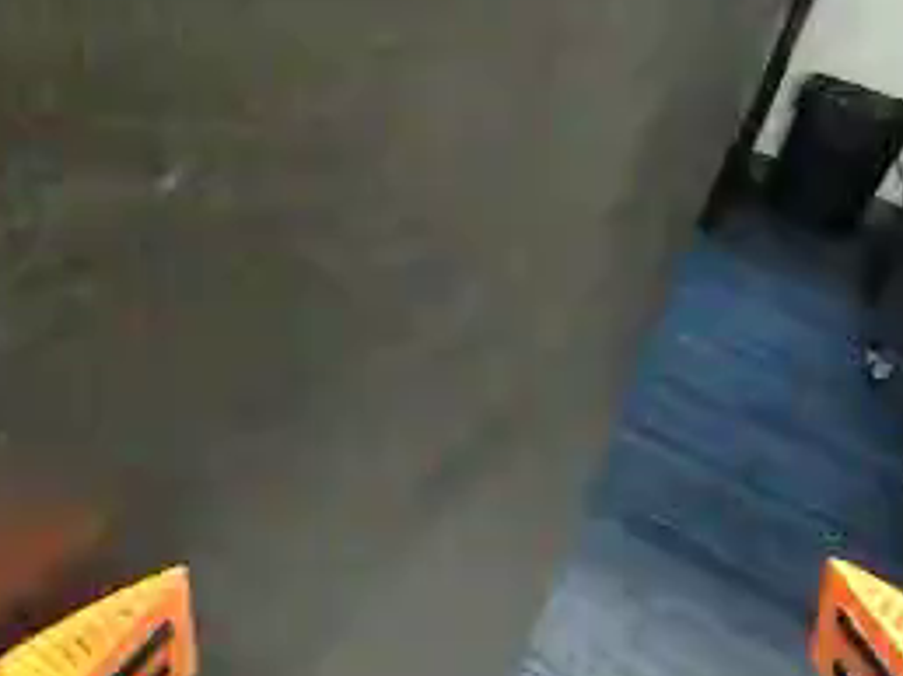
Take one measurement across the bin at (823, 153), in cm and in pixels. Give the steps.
Real span ≈ 33.2 cm
Edges: (786, 136), (884, 181)
Apparent span = sqrt((884 - 786)^2 + (181 - 136)^2) = 108 px
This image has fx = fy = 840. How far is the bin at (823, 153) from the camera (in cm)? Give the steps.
Distance = focal length * real span / apparent span = 840 * 33.2 / 108 = 258.2 cm
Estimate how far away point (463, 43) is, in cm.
20.8
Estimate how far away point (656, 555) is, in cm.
140.6
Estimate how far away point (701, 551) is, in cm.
143.3
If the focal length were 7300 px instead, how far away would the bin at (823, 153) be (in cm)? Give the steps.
Distance = focal length * real span / apparent span = 7300 * 33.2 / 108 = 2244.1 cm
